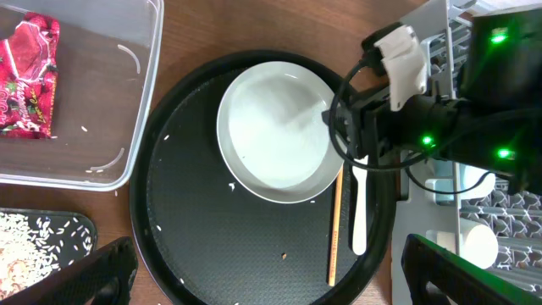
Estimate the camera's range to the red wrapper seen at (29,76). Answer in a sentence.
From where the picture was taken, the red wrapper seen at (29,76) is about 27.1cm away.
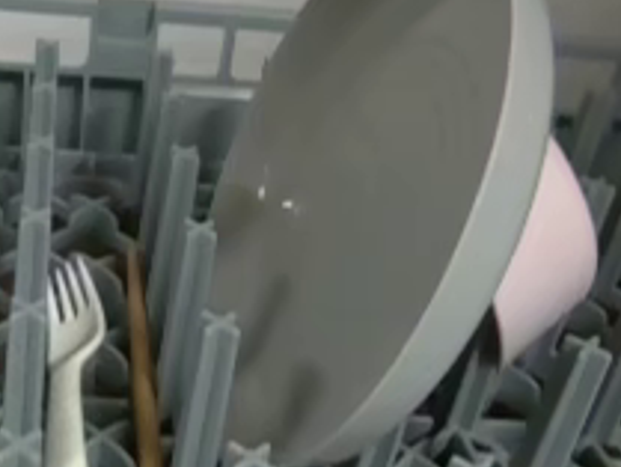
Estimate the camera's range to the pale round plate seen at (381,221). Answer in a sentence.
From where the picture was taken, the pale round plate seen at (381,221) is about 32.2cm away.
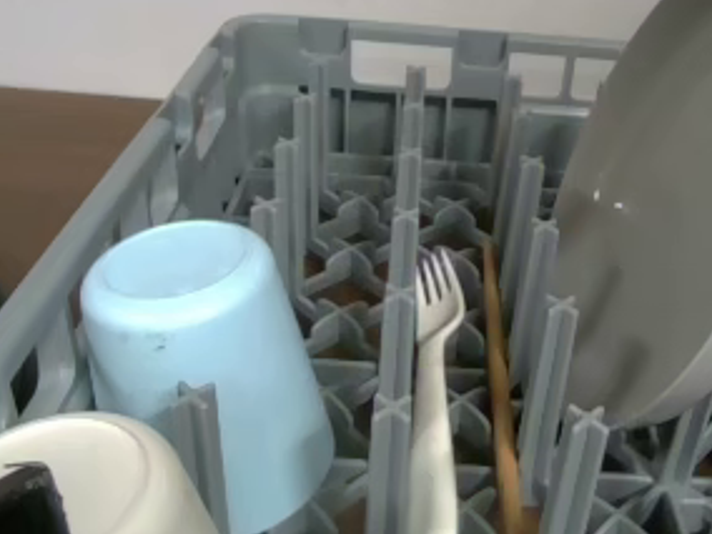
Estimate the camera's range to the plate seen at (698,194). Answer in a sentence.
From where the picture was taken, the plate seen at (698,194) is about 30.2cm away.
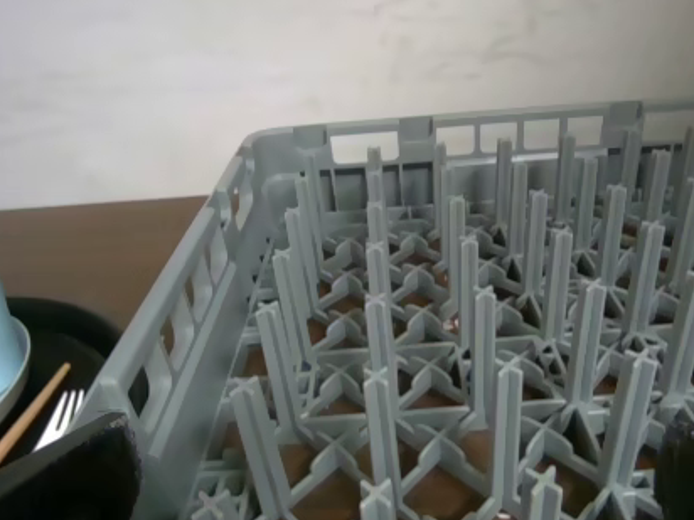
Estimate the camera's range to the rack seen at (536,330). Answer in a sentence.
From where the picture was taken, the rack seen at (536,330) is about 35.4cm away.
